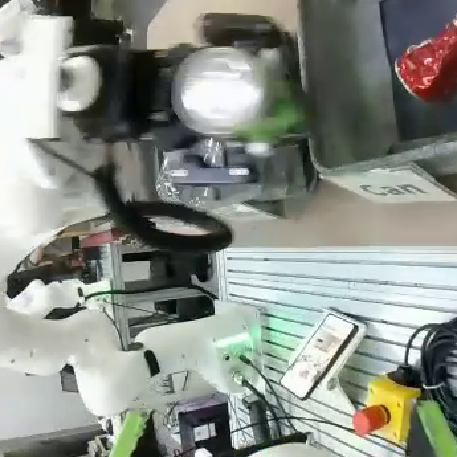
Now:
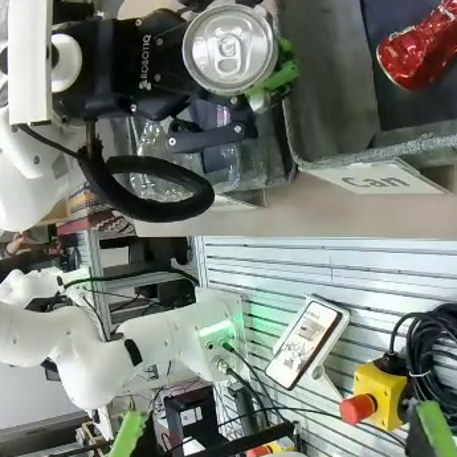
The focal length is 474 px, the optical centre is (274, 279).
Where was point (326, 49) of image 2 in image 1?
[348, 63]
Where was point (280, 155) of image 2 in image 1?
[301, 166]
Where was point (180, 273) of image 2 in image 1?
[200, 290]
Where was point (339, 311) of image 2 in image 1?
[356, 324]
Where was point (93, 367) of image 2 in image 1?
[110, 375]
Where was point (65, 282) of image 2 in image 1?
[86, 294]
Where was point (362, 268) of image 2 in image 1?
[379, 281]
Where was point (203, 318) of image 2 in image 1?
[221, 330]
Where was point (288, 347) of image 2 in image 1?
[303, 358]
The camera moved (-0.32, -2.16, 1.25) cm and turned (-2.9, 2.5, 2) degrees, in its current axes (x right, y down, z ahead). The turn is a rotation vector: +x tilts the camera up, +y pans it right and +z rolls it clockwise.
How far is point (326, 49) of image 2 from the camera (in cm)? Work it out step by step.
In image 1: (348, 63)
Lens distortion: too large to triangulate
Depth: about 44.5 cm
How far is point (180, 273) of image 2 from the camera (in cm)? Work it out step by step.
In image 1: (200, 290)
Lens distortion: small
With the camera's turn undone = (200, 290) rotated by (2.9, -2.5, -2) degrees = (179, 269)
Disparity in y = 269 - 273 = -4 px, too small to triangulate
Depth: about 252.6 cm
